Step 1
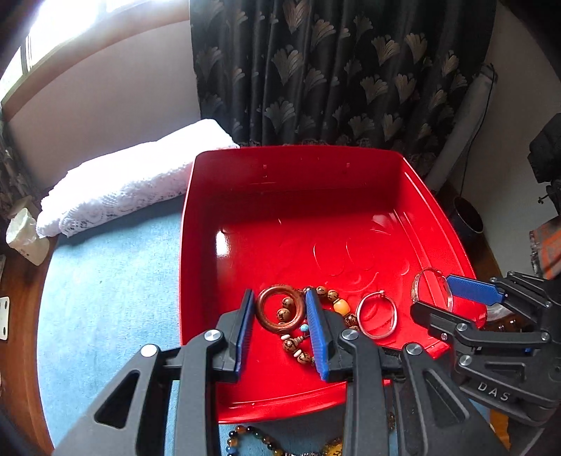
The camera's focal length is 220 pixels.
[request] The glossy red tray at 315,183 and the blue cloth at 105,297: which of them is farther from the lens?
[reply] glossy red tray
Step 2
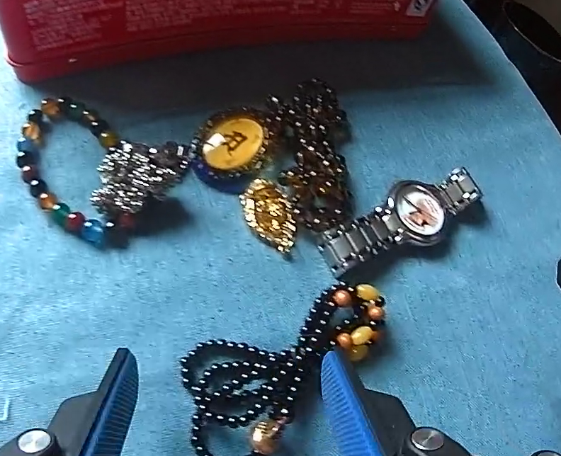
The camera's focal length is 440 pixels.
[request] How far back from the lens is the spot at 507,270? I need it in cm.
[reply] 18.6
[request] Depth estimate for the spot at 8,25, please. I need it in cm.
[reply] 14.9
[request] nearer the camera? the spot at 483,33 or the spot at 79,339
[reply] spot at 79,339
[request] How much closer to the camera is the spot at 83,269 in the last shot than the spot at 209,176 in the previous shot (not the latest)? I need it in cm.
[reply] 6.8
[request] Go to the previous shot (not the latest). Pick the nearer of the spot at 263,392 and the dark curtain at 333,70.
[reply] spot at 263,392
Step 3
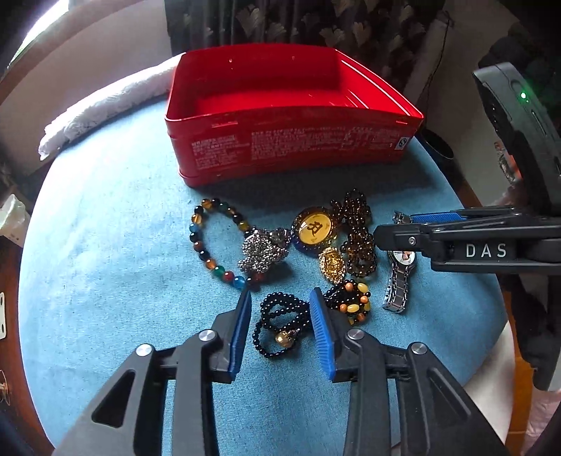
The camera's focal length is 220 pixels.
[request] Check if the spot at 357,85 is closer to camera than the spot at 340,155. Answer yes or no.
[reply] no
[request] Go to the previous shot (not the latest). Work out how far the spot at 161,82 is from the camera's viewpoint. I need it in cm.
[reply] 19.4
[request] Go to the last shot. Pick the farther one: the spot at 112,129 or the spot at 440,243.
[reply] spot at 112,129
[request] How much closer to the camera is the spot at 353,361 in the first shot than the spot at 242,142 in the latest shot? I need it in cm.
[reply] 8.1
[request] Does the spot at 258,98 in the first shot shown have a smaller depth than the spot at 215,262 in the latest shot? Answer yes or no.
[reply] no
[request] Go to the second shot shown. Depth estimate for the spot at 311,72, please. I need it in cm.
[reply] 21.6
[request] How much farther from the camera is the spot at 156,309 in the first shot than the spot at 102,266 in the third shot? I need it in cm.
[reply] 3.9
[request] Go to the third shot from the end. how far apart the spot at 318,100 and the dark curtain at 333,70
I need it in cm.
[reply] 14.2
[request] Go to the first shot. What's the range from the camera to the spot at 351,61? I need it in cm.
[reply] 55.2
